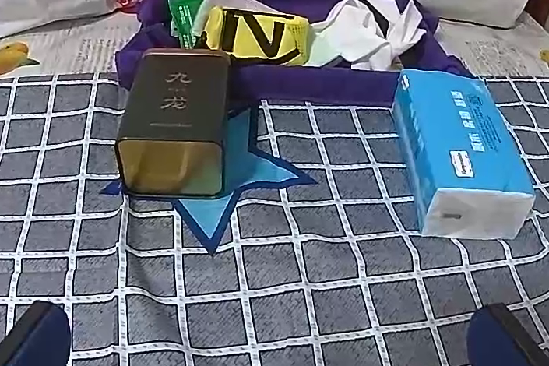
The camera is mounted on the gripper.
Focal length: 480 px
If the blue tissue pack and the small green packet near (188, 15) were slid sideways until both sat on one line of sight from the camera, which would block the view of the other, the small green packet near (188, 15) or the blue tissue pack?
=> the blue tissue pack
Does a tool sliding straight from the blue tissue pack to the small green packet near (188, 15) move toward the image's left edge?
=> yes
Suppose a pointer is wrongly resting on the small green packet near (188, 15) instead of the blue tissue pack. To fix it, should it slide right or left in the picture?
=> right
Would a gripper entering from the right border of the photo reach the dark tin near (176, 121) sooner than one entering from the left border?
=> no
Compared with the right side of the image, does the left side show more or less of the dark tin near (176, 121)?
=> more
